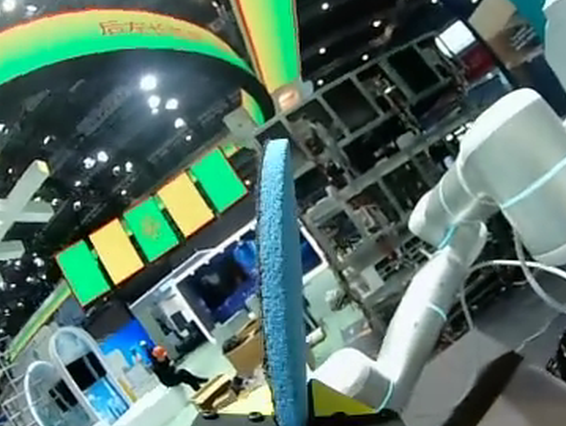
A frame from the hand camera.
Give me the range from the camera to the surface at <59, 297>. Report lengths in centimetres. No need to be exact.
652
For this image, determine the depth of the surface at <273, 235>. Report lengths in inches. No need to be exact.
3
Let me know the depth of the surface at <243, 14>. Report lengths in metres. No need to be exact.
4.19
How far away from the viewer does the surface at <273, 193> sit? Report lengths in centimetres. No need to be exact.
9
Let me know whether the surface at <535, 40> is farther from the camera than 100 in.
yep
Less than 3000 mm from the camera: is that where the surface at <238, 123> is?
nope
